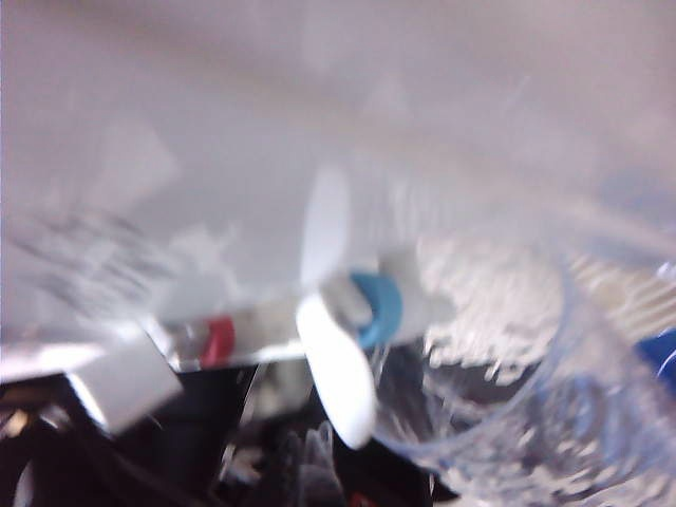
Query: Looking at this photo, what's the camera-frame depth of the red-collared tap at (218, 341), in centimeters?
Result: Approximately 21.8 centimeters
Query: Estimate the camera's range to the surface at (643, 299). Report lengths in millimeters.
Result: Approximately 265 millimeters
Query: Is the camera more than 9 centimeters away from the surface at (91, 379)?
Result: Yes
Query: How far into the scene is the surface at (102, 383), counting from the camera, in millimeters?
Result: Approximately 130 millimeters
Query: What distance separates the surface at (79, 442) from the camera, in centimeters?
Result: Approximately 13.0 centimeters
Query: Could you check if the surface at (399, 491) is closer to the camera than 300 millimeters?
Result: Yes
